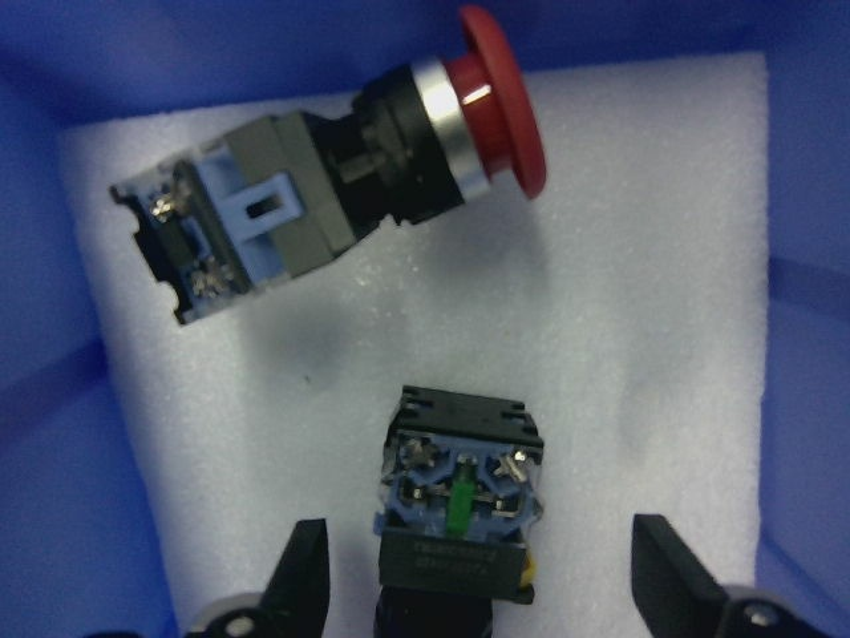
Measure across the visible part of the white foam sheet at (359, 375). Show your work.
True size ≈ 16.8 cm
Opposite edges: (121, 398), (763, 337)
Apparent size = √((763 - 121)² + (398 - 337)²) = 645 px
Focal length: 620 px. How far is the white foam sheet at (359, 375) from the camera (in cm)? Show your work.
Depth = focal length × true size / apparent size = 620 × 16.8 / 645 = 16.1 cm
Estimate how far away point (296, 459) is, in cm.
16.1
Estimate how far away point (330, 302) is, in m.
0.154
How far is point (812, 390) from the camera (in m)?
0.148
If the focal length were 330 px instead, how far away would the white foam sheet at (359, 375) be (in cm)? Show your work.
Depth = focal length × true size / apparent size = 330 × 16.8 / 645 = 8.6 cm
